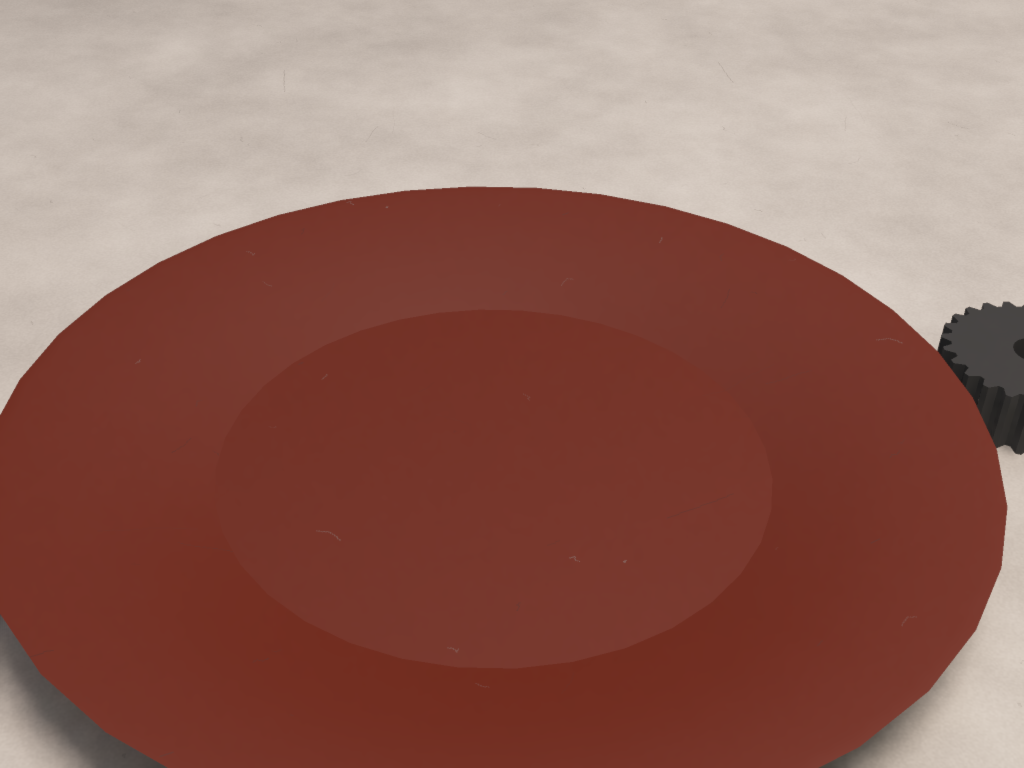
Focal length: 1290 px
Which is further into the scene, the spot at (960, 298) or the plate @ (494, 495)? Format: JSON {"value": "spot at (960, 298)"}
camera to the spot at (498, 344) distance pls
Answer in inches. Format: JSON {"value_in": 14.3}
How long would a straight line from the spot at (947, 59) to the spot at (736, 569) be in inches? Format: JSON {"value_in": 13.6}
